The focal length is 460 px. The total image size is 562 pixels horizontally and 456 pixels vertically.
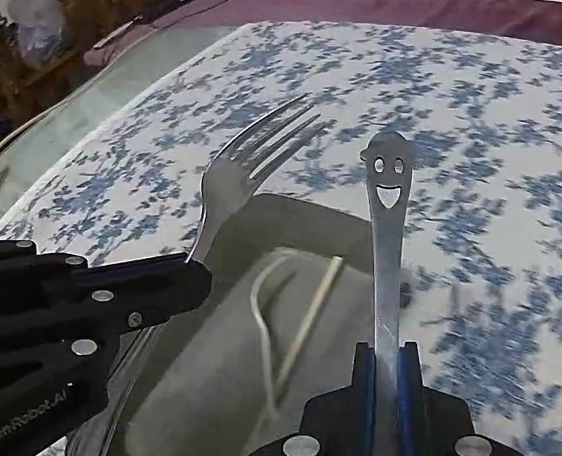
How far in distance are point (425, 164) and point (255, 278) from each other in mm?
172

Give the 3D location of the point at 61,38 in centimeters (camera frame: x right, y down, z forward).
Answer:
(-94.3, -76.7, 162.5)

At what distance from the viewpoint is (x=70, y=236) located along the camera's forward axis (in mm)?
463

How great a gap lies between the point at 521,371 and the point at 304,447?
0.650ft

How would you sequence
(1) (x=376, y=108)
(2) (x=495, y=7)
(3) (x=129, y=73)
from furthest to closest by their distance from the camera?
(2) (x=495, y=7), (3) (x=129, y=73), (1) (x=376, y=108)

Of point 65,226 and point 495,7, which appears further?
point 495,7

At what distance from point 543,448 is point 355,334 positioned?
0.13 m

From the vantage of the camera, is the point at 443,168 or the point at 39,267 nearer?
the point at 39,267

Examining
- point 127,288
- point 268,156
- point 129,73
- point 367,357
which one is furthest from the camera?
point 129,73

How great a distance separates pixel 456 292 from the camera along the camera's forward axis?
0.27 meters

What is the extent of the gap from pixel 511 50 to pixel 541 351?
41.4cm

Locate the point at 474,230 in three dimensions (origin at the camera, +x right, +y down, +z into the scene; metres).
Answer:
(0.136, 0.002, 0.304)

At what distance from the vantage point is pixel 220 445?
24.8cm

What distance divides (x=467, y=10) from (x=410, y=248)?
0.82m

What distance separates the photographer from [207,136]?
0.51 m

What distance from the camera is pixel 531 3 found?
2.787 ft

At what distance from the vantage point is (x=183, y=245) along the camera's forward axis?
38.5 cm

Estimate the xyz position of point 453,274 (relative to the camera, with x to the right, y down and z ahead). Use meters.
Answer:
(0.112, 0.031, 0.284)

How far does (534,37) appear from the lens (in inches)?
28.68

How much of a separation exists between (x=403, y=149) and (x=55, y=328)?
132 millimetres

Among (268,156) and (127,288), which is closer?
(127,288)

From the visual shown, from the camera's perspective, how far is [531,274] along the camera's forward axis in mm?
263

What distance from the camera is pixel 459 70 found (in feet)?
1.56
